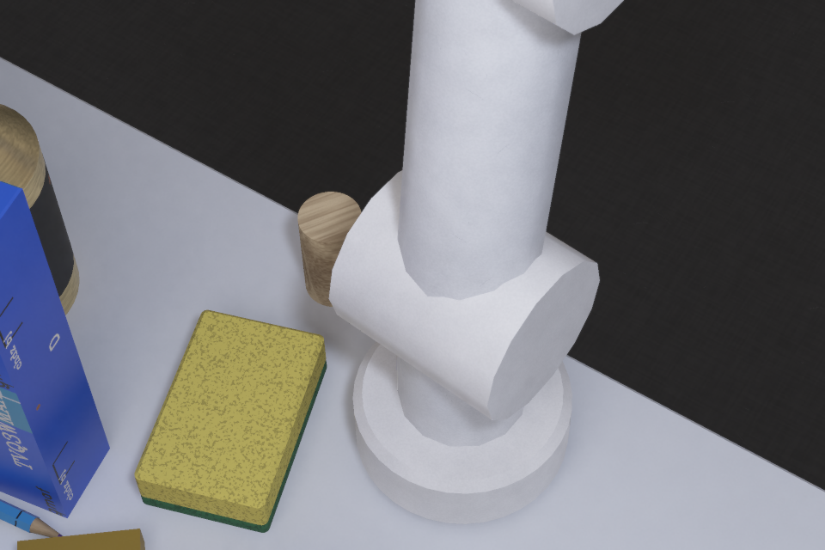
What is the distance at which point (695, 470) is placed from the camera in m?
0.699

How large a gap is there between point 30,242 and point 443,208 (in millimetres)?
148

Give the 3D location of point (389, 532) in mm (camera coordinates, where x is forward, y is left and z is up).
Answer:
(685, 10, -108)

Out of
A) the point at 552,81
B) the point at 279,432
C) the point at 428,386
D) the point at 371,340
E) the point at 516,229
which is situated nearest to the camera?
the point at 552,81

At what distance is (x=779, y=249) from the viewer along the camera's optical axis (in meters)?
1.734

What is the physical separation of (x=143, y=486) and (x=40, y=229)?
0.120m

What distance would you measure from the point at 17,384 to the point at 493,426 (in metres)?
0.189

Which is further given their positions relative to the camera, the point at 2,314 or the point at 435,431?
the point at 435,431

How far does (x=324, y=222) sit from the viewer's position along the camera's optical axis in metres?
0.717

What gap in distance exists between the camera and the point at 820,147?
1.814m

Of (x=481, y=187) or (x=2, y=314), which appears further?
(x=2, y=314)

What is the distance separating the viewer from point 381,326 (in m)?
0.609

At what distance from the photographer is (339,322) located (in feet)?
2.448

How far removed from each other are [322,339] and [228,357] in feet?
0.137

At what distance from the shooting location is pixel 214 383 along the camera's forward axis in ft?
2.291

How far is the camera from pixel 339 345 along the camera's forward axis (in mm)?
739

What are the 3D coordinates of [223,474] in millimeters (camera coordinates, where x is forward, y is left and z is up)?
(673, 78, -82)
